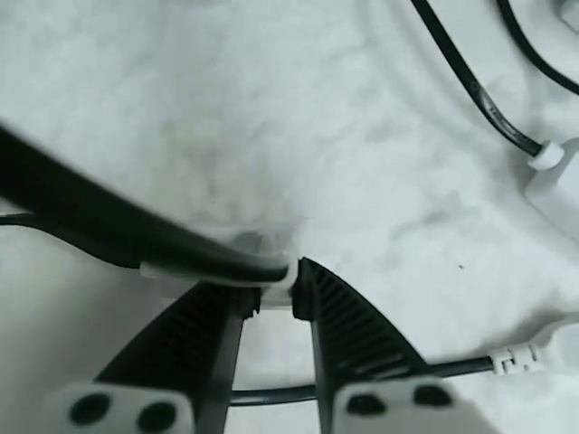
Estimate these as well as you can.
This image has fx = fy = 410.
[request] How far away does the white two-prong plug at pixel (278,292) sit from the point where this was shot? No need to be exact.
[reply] 13cm
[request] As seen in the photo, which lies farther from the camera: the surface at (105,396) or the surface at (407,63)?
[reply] the surface at (407,63)
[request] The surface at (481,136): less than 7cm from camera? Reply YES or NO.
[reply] NO
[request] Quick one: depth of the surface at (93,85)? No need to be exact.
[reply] 17cm
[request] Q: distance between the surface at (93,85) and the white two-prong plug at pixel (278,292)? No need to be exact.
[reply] 12cm
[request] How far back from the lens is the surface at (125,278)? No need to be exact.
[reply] 16cm
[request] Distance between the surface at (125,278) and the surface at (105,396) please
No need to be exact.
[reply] 9cm
